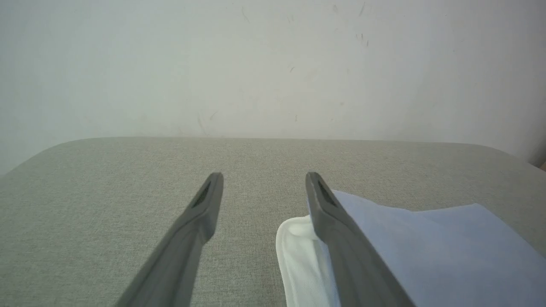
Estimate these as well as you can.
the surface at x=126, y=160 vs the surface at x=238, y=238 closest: surface at x=238, y=238
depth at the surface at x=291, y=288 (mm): 172
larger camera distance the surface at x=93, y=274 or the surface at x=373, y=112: surface at x=373, y=112
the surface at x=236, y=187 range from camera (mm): 279
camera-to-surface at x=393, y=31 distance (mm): 492
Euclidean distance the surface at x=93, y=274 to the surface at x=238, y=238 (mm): 129
